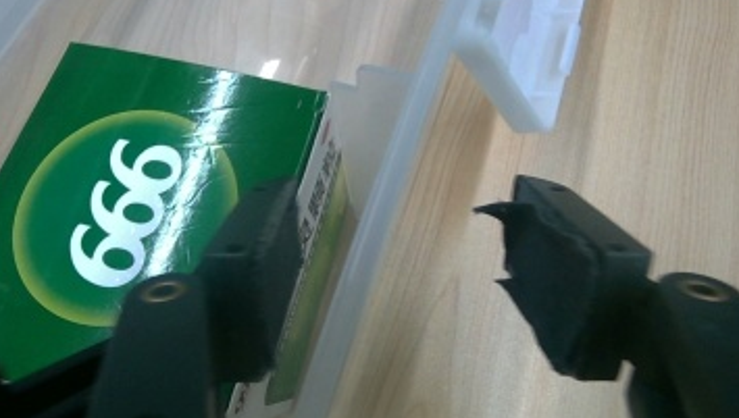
From where the picture was taken, the green carton at (128, 211) is about 4.2 in away.
From where the picture was taken, the box wall at (390, 161) is about 7.8 in away.
From where the picture was taken, point (288, 92) is about 4.6 in away.
